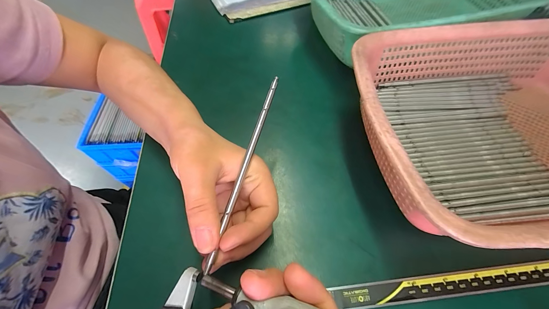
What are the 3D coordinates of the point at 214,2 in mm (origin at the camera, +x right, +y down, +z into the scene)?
(-106, -270, 414)

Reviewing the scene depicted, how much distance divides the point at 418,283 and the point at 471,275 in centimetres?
4.4

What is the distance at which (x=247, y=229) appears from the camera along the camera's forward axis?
6.10 inches

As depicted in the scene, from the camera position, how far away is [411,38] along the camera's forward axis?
0.25 meters

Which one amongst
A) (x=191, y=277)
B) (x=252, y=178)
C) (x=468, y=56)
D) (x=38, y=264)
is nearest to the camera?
(x=191, y=277)

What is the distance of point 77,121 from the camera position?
1213mm

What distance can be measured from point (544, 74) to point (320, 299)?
0.38m

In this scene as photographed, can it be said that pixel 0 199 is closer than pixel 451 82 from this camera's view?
Yes

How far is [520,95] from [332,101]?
22.7 centimetres

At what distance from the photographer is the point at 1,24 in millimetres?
181

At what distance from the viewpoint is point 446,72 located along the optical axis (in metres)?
0.28

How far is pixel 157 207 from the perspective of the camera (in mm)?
226

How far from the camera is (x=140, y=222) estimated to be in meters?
0.22

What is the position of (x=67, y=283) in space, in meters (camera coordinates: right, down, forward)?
(-0.204, 0.128, 0.231)

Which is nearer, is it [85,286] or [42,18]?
[42,18]

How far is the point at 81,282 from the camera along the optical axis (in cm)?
23.7

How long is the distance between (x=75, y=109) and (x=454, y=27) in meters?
1.57

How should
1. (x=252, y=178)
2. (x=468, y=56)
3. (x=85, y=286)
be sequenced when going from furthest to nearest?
(x=468, y=56) → (x=85, y=286) → (x=252, y=178)

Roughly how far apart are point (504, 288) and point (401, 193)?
10.0 cm

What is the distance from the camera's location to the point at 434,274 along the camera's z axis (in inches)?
7.29

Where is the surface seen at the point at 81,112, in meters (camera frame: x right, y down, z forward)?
(-1.022, -0.223, 1.237)

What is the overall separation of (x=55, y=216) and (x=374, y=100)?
1.010ft

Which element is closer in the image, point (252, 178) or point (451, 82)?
point (252, 178)
